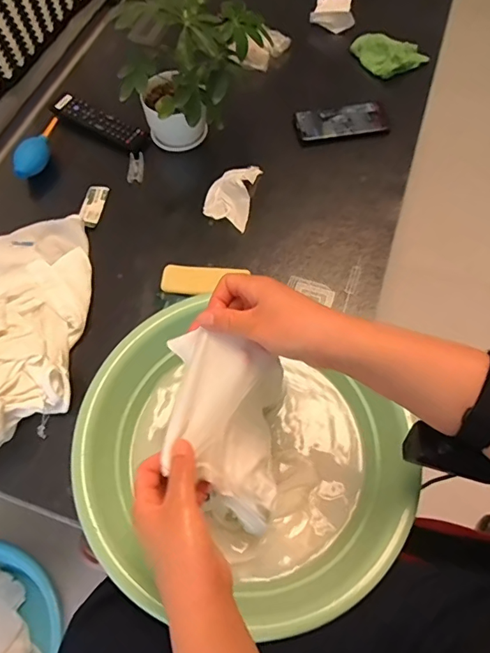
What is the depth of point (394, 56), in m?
0.872
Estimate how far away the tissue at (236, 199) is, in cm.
77.2
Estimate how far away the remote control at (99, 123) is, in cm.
84.0
